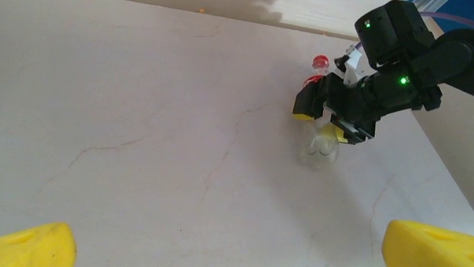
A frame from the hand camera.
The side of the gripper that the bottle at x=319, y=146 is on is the right.
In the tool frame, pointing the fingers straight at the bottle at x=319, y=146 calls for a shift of 0.15 metres to the right and 0.18 metres down.
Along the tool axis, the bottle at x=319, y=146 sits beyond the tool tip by 0.37 metres.
